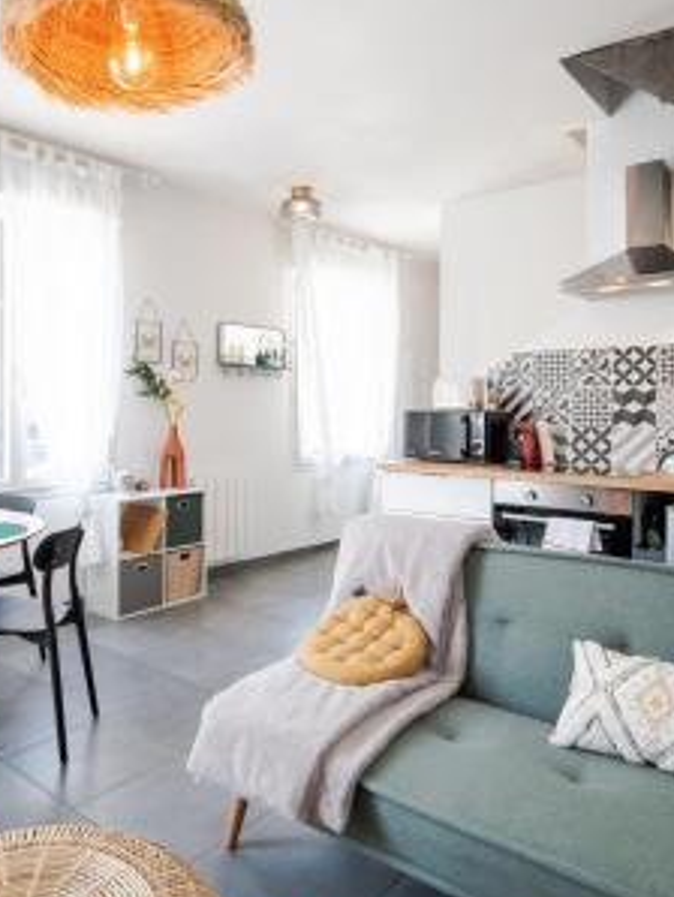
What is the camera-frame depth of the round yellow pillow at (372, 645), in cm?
188.5
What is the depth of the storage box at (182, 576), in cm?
426.6
